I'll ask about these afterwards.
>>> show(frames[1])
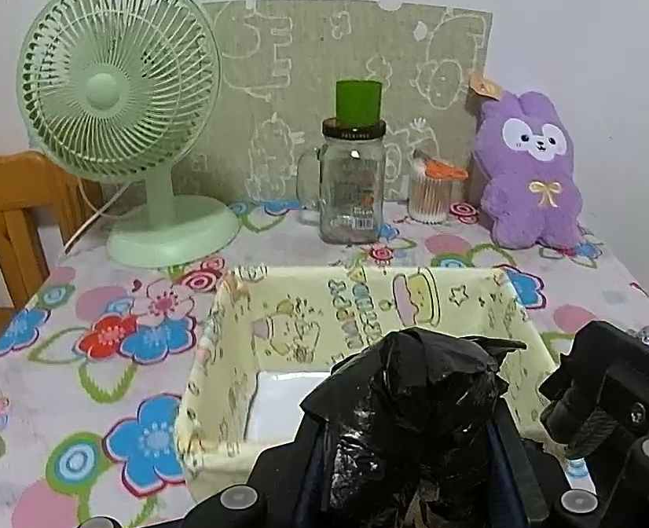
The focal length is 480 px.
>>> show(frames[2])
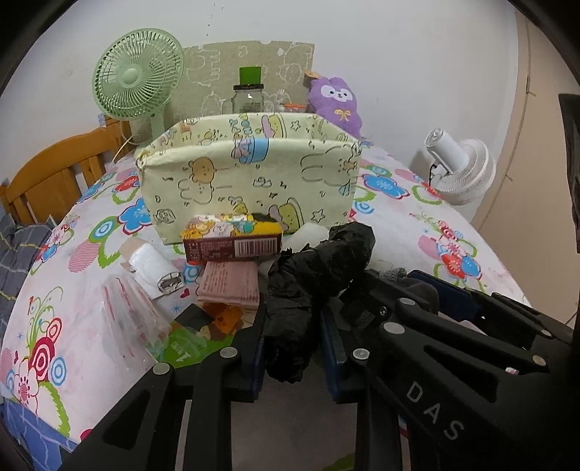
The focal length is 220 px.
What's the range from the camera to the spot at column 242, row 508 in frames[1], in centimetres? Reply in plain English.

It's 7.5 cm away.

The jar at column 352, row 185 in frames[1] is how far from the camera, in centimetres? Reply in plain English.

The depth is 54.0 cm.

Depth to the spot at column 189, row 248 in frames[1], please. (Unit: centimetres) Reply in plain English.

Its depth is about 55.3 cm.

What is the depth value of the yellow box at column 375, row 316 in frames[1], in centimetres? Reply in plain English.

Looks like 34.1 cm.

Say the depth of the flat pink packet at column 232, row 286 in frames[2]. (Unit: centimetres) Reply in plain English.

It's about 14.2 cm away.

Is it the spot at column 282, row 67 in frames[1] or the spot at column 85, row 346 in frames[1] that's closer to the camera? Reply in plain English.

That would be the spot at column 85, row 346 in frames[1].

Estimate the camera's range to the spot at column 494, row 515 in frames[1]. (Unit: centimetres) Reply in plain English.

Roughly 8.3 cm from the viewpoint.

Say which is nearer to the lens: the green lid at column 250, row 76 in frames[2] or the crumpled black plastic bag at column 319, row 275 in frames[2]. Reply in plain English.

Pretty sure it's the crumpled black plastic bag.

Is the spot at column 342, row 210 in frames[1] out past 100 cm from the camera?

Nope

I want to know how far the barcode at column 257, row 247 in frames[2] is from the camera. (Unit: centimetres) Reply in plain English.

It's roughly 16.0 cm from the lens.

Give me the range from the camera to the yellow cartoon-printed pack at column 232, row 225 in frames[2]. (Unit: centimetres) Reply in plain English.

I'd say 16.2 cm.

